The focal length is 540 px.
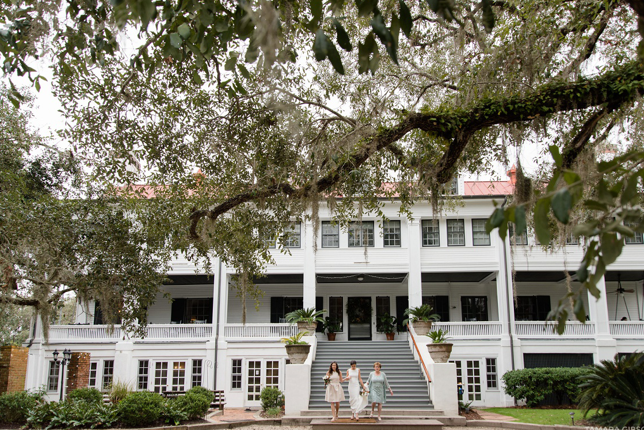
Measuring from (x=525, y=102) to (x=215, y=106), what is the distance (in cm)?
508

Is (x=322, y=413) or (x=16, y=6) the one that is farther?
(x=322, y=413)

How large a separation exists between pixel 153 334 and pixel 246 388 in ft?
13.7

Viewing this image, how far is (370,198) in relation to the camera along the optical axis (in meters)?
10.2

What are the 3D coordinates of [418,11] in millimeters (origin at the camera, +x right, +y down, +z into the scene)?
(1945, -4099, 10888)

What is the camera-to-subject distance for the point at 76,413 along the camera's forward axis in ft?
37.6

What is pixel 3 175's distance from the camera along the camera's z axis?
11.6 metres

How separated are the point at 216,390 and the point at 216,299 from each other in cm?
354

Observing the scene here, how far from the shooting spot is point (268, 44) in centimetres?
355

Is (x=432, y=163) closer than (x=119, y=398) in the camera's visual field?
Yes

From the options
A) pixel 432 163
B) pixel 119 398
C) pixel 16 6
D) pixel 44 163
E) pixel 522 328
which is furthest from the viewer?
pixel 522 328

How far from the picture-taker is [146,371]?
20.5 metres

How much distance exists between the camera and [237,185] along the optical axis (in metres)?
9.75

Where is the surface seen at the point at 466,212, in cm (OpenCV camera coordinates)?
(566, -11, 2120)

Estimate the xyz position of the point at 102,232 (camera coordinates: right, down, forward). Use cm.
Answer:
(-428, 35, 1051)

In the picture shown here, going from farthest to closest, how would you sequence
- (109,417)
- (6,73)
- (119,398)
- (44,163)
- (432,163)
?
(44,163)
(119,398)
(109,417)
(432,163)
(6,73)

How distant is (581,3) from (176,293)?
64.6 ft

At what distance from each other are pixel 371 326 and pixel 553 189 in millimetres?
20595

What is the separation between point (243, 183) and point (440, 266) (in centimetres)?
1283

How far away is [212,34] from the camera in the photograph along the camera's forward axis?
557 cm

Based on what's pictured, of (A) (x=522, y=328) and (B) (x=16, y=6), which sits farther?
(A) (x=522, y=328)

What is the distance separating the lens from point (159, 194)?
10484 mm

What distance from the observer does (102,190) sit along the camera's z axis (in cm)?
1148
